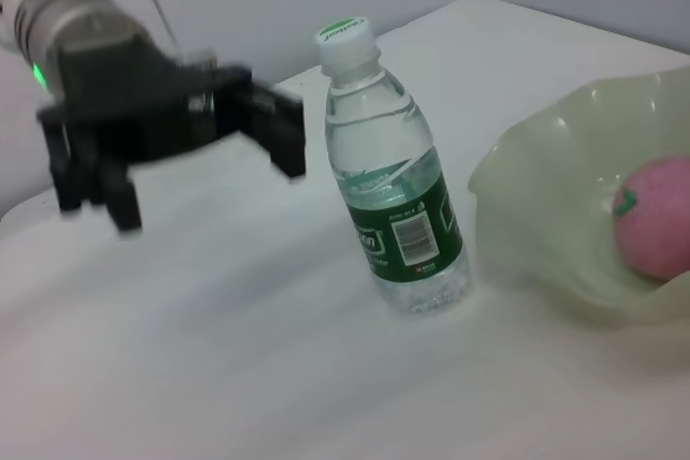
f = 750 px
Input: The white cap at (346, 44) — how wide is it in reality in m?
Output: Roughly 0.029 m.
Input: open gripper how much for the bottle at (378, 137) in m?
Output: Roughly 0.058 m.
